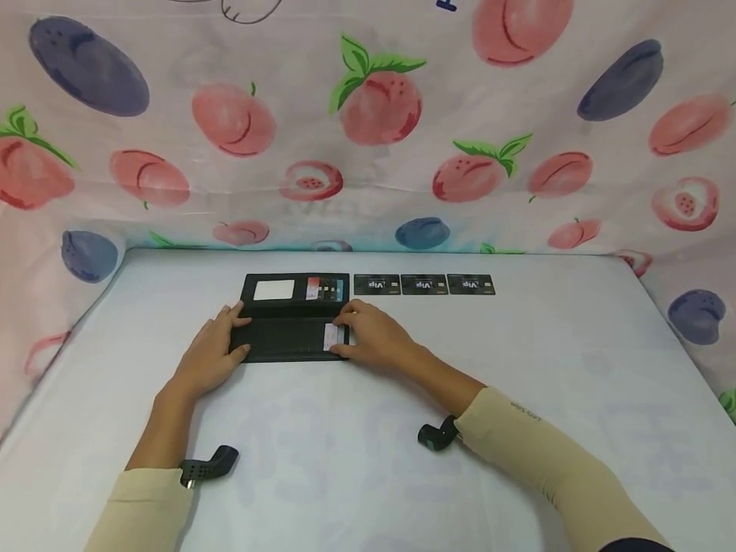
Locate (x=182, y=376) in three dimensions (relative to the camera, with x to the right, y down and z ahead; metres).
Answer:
(-0.237, 0.143, 0.483)

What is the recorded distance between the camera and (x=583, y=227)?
2.181 ft

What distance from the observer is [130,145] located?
0.486 metres

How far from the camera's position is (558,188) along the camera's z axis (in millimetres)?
591

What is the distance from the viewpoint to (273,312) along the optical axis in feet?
2.062

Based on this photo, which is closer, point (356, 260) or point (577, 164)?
point (577, 164)

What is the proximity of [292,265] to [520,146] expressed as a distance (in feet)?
1.466

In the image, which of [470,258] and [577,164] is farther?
[470,258]

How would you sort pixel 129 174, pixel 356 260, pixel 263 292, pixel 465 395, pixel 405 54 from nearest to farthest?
pixel 405 54 → pixel 465 395 → pixel 129 174 → pixel 263 292 → pixel 356 260

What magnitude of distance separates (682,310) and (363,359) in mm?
546

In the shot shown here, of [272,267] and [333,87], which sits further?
[272,267]

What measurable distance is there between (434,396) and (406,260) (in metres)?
0.329

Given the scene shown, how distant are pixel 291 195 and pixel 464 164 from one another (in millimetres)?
267

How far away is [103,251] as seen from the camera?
647 mm

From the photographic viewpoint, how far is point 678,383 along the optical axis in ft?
1.793

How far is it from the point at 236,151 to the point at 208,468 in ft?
1.416

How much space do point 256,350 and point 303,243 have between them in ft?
0.786

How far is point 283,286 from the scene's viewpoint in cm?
66.1

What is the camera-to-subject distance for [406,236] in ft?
2.246

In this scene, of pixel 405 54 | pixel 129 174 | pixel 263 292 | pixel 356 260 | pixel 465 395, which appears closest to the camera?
pixel 405 54

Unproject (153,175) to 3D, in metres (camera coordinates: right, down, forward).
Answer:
(-0.294, -0.154, 0.522)

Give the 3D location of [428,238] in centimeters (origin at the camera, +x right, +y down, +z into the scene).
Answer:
(11.4, -7.8, 69.4)

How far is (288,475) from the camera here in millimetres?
464
